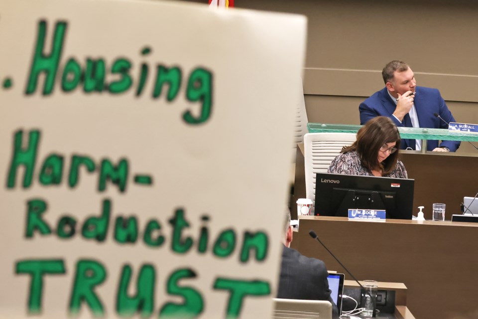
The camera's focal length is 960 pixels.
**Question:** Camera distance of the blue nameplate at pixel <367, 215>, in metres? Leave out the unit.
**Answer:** 4.825

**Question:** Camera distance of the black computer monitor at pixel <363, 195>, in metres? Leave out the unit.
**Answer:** 4.958

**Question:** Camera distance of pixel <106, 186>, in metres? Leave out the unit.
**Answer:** 2.667

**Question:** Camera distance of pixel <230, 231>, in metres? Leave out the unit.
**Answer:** 2.666

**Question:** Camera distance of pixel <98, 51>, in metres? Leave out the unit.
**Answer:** 2.679

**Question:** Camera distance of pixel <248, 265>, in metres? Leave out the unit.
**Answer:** 2.670

